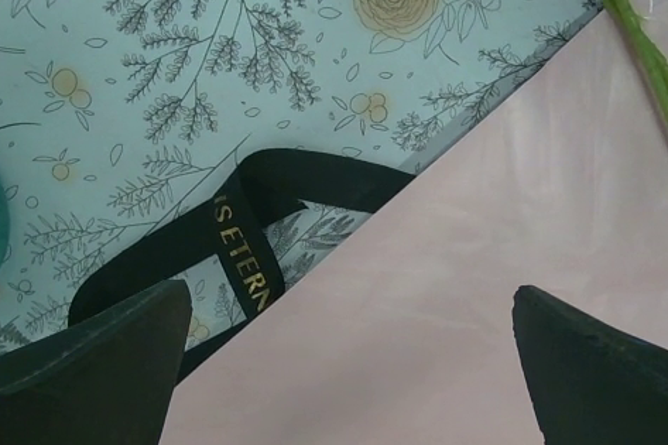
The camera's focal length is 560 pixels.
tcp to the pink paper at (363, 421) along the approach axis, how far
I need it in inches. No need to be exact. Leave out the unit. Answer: 1
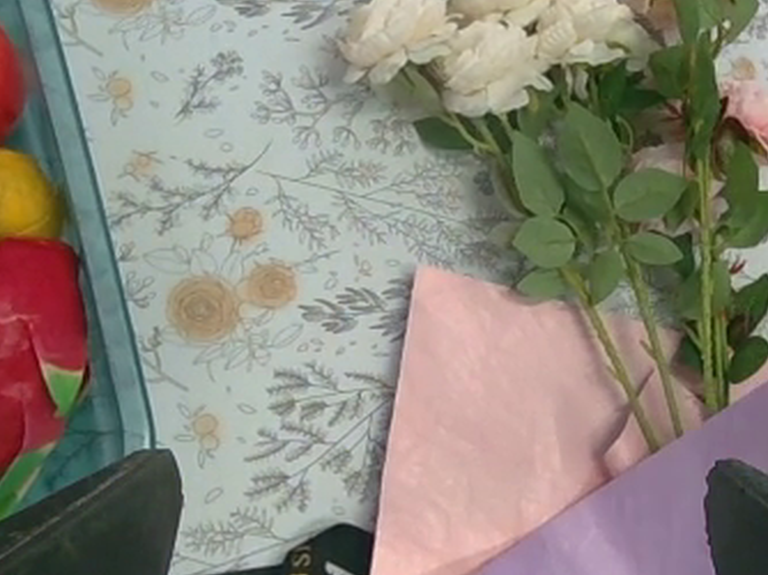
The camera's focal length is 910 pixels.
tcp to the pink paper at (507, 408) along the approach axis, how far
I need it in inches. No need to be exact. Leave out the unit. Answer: 10
